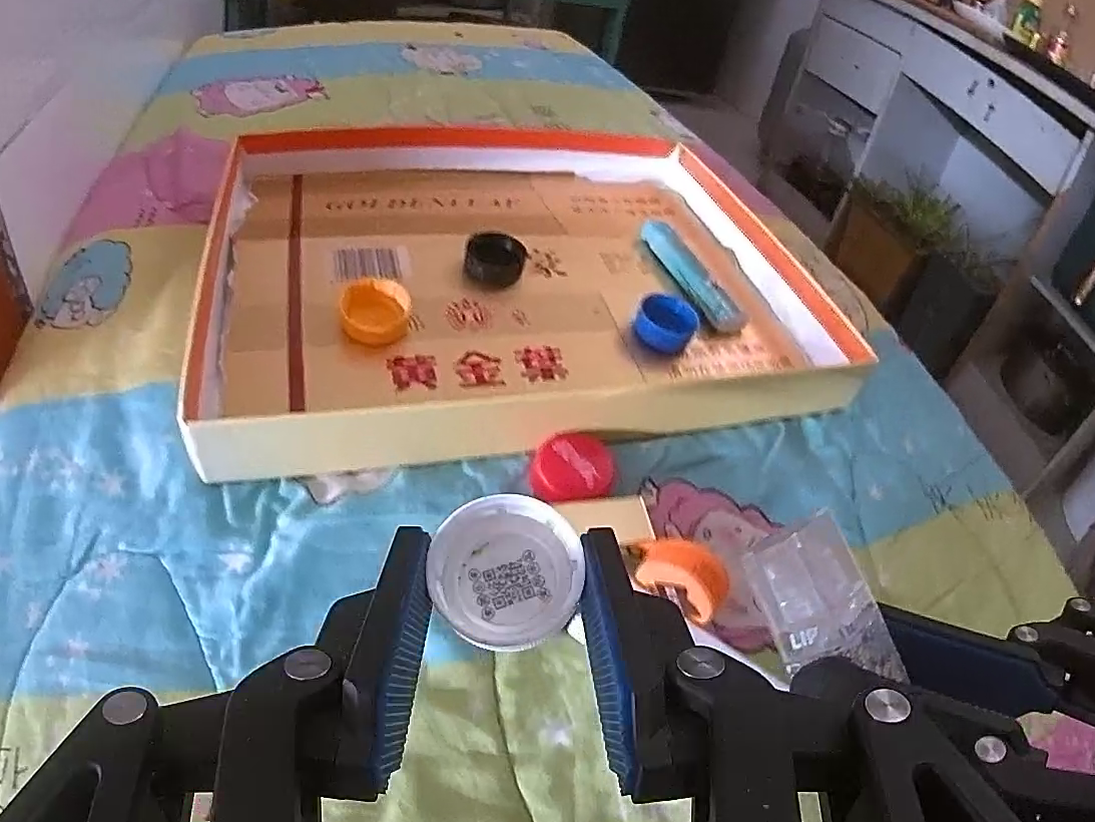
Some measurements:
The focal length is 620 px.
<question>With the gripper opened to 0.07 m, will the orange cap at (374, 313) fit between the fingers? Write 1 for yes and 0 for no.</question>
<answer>1</answer>
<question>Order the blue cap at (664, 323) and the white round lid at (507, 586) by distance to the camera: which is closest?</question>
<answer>white round lid</answer>
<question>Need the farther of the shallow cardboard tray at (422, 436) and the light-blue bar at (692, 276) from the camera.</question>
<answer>light-blue bar</answer>
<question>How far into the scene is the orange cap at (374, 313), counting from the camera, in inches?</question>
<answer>10</answer>
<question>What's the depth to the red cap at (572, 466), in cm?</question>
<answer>22</answer>
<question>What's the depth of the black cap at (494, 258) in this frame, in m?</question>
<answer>0.30</answer>
